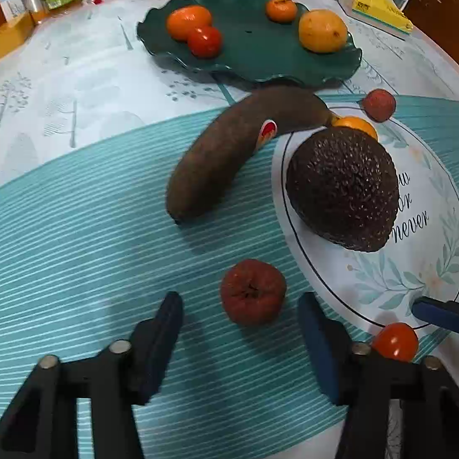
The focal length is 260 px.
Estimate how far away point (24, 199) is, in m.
0.140
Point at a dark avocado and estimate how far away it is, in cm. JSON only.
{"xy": [343, 190], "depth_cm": 10.6}
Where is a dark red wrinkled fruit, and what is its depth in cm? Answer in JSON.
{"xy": [252, 291], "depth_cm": 11.1}
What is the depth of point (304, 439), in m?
0.109
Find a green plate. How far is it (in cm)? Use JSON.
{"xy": [255, 54], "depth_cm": 20.8}
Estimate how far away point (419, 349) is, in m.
0.132
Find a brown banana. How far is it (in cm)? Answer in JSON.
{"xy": [233, 149], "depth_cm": 13.6}
